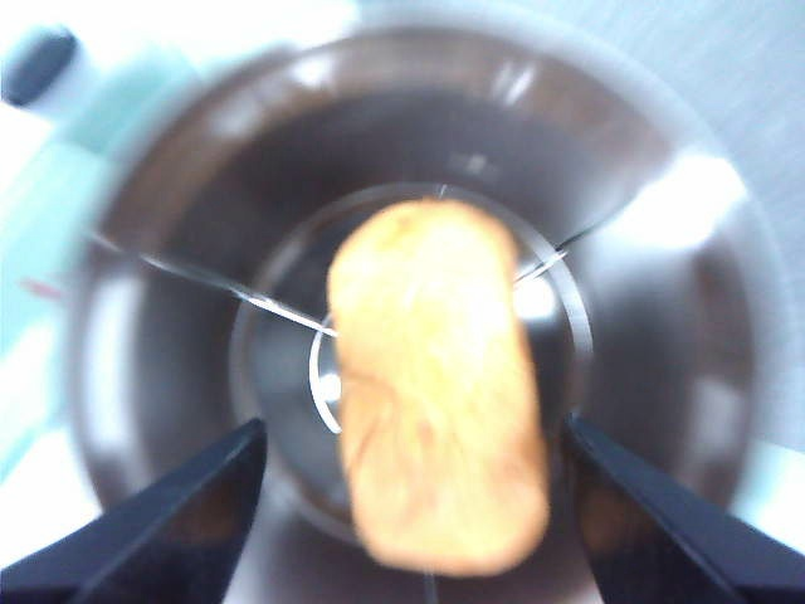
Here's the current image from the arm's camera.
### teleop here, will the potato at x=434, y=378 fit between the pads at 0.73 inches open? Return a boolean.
False

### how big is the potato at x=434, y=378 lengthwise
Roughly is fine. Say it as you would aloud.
Three inches

